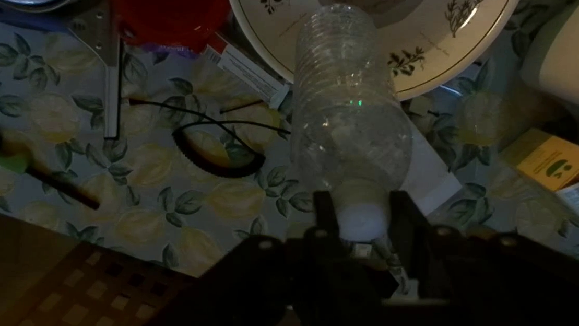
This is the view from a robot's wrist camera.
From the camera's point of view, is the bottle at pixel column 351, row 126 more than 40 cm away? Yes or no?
no
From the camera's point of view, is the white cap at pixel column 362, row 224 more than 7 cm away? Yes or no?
yes
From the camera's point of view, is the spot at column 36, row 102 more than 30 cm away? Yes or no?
yes
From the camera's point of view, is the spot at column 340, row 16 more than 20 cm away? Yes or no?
yes
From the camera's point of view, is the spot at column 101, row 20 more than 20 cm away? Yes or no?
yes
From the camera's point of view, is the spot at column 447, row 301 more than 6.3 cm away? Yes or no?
yes
